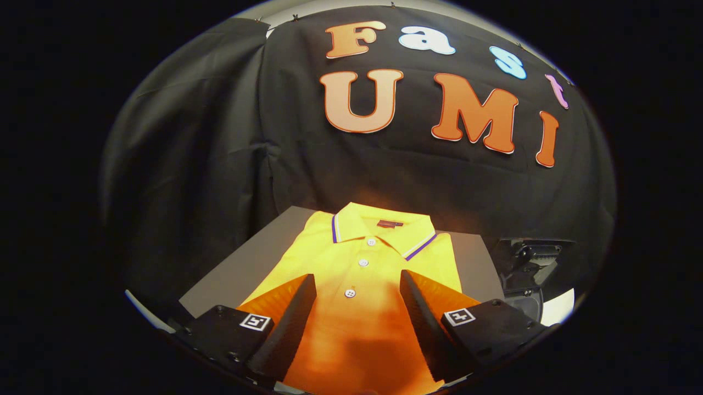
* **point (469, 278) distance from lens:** 20.7 cm
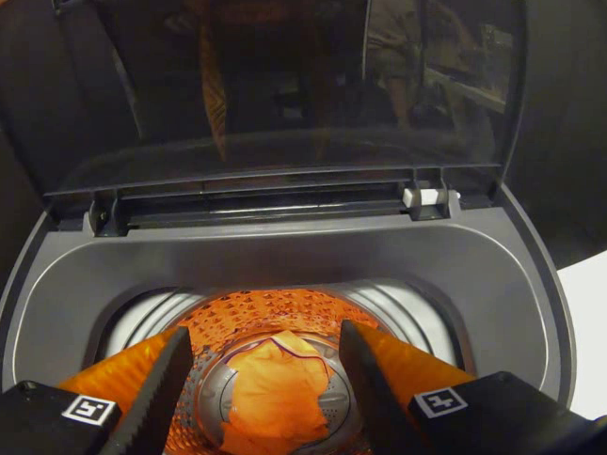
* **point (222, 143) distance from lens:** 19.8 cm
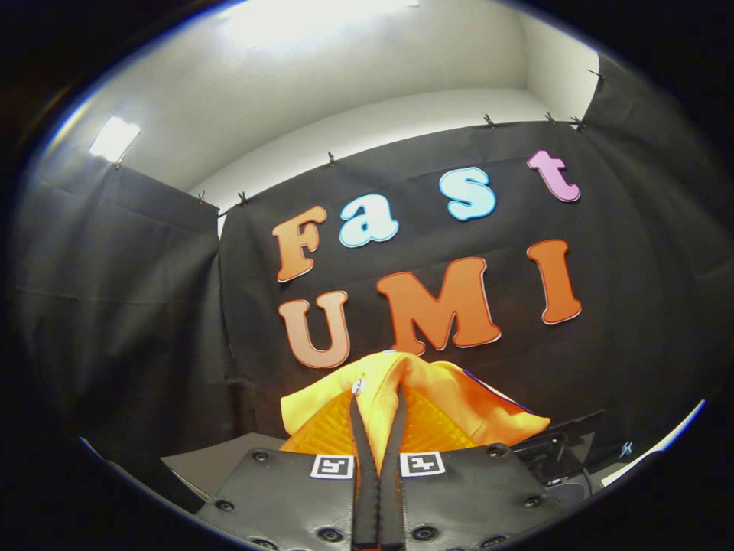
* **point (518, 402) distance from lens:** 59.6 cm
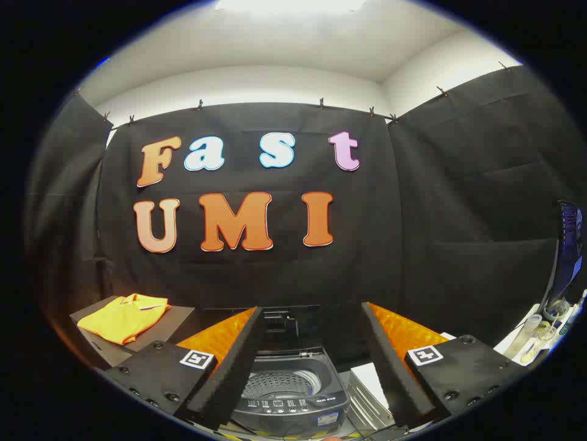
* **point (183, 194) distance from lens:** 94.1 cm
